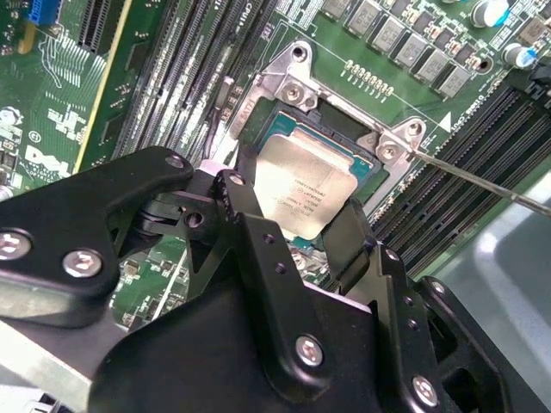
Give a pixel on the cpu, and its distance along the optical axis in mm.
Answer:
[302, 192], 144 mm

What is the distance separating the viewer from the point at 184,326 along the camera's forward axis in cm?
6.3

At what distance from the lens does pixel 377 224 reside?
0.17m

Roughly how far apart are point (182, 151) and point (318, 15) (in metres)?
0.08

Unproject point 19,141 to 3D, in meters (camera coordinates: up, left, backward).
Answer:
(0.028, 0.114, -0.151)

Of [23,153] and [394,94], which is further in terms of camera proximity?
[23,153]

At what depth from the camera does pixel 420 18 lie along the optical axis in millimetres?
119

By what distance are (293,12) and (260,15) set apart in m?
0.01

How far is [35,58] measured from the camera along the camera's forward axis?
0.434 ft

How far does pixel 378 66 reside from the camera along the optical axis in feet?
0.42

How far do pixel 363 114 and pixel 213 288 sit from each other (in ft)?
0.31

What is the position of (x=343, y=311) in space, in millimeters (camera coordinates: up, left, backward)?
(-27, -18, -87)

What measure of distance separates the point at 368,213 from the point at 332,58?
71 millimetres

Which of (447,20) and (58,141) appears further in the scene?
(58,141)

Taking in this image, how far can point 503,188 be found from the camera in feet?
0.49

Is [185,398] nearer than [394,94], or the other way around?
[185,398]

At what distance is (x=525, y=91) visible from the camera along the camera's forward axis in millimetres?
121

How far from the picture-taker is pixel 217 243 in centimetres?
9.8

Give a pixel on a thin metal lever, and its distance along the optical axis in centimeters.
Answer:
(483, 182), 14.8 centimeters
